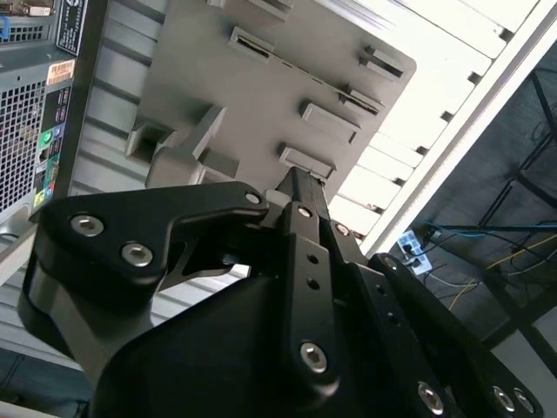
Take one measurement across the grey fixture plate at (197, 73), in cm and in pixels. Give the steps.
Physical span ≈ 21.6 cm
Edge pixels: (165, 21), (367, 145)
Apparent span = sqrt((367 - 165)^2 + (145 - 21)^2) = 237 px
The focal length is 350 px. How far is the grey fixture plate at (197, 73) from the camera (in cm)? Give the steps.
Distance from the camera = focal length * physical span / apparent span = 350 * 21.6 / 237 = 31.9 cm
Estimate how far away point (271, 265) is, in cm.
10.6
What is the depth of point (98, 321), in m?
0.069
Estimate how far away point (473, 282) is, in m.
1.468
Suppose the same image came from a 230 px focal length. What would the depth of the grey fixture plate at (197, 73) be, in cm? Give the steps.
Distance from the camera = focal length * physical span / apparent span = 230 * 21.6 / 237 = 21.0 cm
